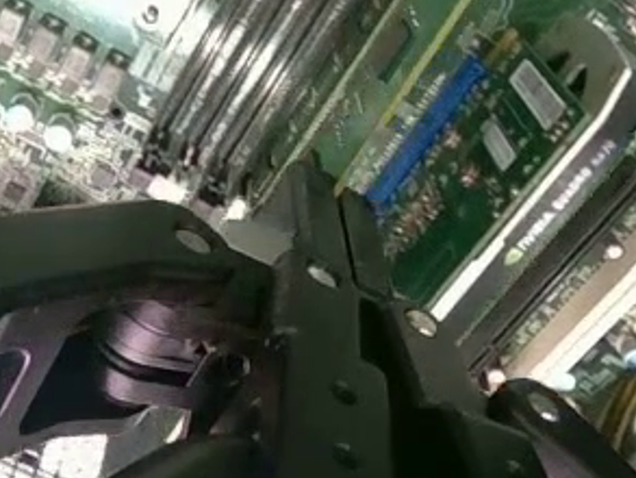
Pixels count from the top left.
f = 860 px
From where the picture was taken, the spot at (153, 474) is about 80 mm away.
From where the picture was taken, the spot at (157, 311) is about 111 mm away.
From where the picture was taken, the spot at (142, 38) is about 245 mm away.
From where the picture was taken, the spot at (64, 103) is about 254 mm away.
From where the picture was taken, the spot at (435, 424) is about 106 mm away.
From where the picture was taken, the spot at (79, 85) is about 251 mm away.
